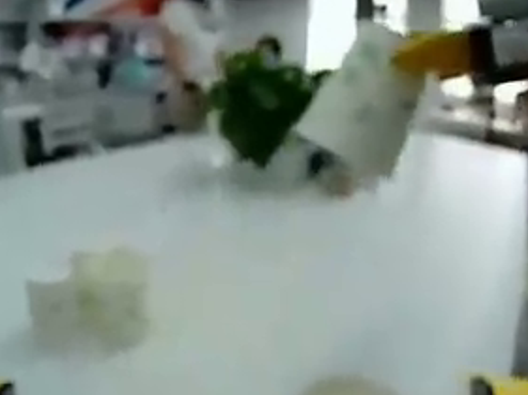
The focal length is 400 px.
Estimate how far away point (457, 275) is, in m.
0.528
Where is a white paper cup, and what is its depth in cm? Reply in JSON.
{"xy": [367, 113], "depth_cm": 20.8}
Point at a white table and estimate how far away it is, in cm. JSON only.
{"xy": [211, 222], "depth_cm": 71.3}
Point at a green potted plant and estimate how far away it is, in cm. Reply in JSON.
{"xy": [264, 110], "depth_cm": 78.3}
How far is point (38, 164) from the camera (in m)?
2.606
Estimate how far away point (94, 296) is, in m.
0.362
